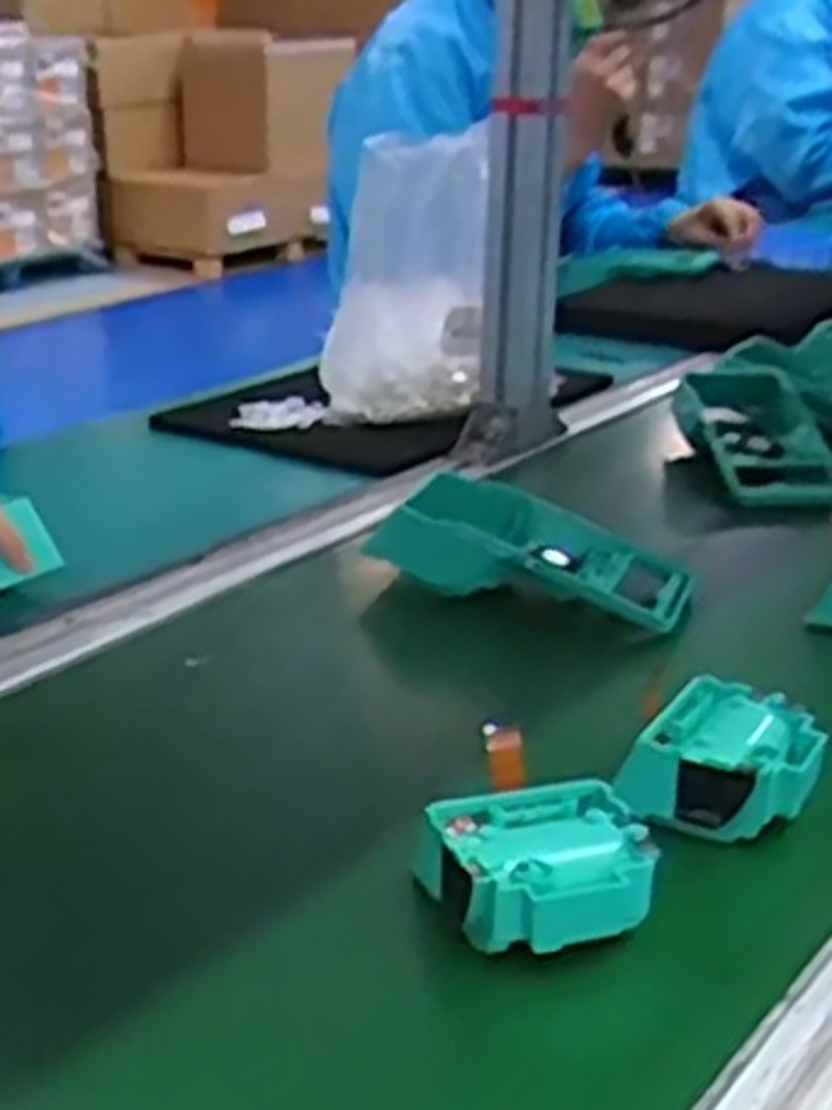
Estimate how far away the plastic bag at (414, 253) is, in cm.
113.2
